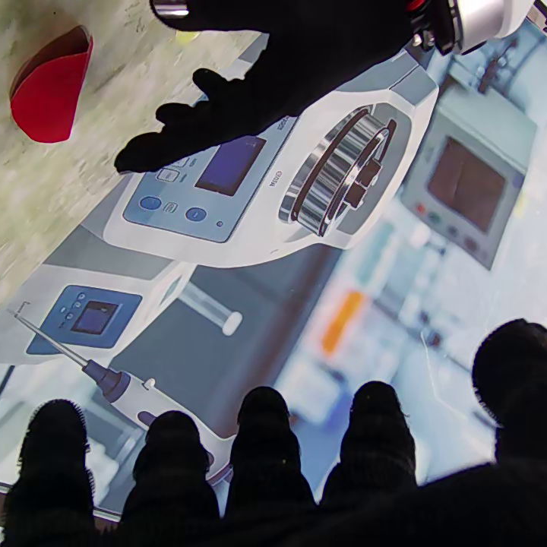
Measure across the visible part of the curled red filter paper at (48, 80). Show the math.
Real size ≈ 6.9 cm
Edges: (33, 140), (60, 35)
Apparent size = √((60 − 33)² + (140 − 35)²) = 108 px
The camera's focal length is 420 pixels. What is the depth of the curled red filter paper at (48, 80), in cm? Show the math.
Distance from the camera = focal length × real size / apparent size = 420 × 6.9 / 108 = 26.8 cm
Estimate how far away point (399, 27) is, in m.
0.227
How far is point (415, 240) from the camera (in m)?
0.763
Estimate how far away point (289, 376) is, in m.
0.619
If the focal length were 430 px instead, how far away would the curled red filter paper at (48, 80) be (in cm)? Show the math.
Distance from the camera = focal length × real size / apparent size = 430 × 6.9 / 108 = 27.5 cm
